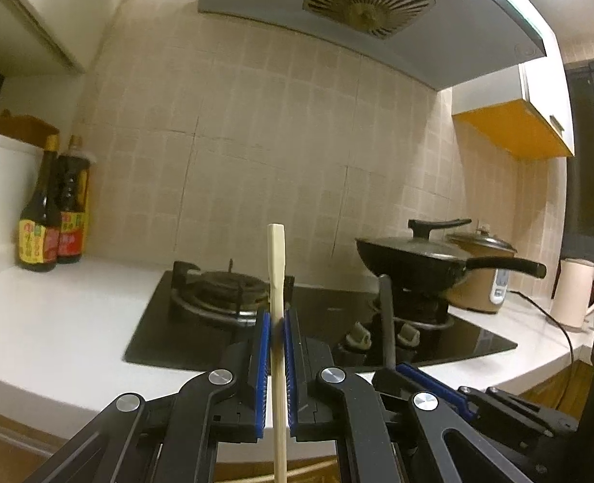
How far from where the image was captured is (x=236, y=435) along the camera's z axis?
0.205 ft

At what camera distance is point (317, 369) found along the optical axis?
0.084 meters

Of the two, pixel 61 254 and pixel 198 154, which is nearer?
pixel 61 254

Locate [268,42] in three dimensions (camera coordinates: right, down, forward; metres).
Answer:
(-0.074, -0.594, 0.740)

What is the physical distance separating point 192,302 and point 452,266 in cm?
48.5

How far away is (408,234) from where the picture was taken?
3.156 feet

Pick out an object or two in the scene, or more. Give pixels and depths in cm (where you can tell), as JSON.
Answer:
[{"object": "white counter", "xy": [37, 312], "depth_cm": 28.1}, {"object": "kettle", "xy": [575, 293]}]

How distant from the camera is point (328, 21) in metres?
0.719

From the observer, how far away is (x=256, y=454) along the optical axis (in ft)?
0.692

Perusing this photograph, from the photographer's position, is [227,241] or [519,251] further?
[519,251]

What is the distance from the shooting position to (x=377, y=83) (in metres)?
0.864

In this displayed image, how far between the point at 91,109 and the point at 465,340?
107.0 centimetres

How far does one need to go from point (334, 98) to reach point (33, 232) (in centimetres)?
85.7

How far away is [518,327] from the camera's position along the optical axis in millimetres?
661

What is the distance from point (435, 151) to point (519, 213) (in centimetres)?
63.2

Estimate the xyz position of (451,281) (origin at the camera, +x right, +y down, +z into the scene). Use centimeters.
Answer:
(32.3, 8.1, 55.8)

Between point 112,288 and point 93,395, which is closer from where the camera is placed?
point 93,395

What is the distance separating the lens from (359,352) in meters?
0.399
